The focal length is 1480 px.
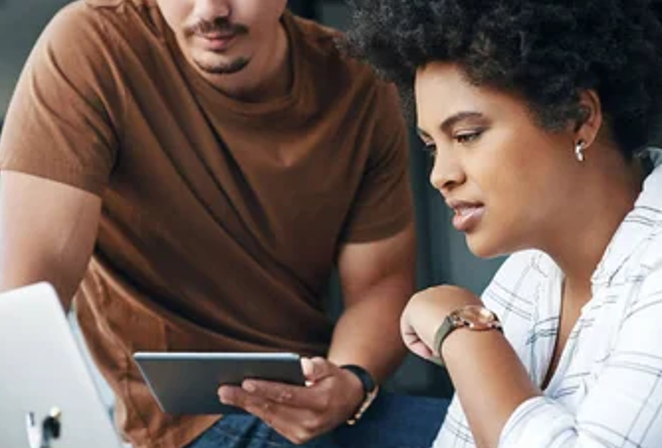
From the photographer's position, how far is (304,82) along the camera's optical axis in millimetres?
2189

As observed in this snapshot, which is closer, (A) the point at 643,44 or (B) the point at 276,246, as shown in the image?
(A) the point at 643,44

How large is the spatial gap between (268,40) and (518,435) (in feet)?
3.19

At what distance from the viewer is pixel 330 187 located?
7.18 feet

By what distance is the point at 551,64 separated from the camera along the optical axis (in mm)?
1396

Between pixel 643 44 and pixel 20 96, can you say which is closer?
pixel 643 44

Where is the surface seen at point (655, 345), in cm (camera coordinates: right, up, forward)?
(27, -10, 121)

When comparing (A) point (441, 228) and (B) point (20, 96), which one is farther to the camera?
(A) point (441, 228)

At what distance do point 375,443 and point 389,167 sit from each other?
1.46 feet

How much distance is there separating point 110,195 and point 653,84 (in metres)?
0.88

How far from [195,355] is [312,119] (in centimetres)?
66

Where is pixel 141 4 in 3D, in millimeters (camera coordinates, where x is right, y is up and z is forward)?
(-273, 315, 2122)

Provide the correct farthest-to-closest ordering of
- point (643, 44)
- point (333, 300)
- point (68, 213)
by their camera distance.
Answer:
point (333, 300)
point (68, 213)
point (643, 44)

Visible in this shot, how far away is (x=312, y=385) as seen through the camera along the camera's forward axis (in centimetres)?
189

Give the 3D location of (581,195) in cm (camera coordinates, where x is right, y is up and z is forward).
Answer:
(25, 3, 146)

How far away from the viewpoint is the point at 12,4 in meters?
5.87

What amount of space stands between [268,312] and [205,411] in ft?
1.15

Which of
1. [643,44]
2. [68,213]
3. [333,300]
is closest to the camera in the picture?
[643,44]

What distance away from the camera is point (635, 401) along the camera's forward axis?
3.93ft

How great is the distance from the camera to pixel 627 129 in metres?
1.48

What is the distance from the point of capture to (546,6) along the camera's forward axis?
54.9 inches

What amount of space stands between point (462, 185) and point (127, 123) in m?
0.74

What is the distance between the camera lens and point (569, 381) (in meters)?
1.42
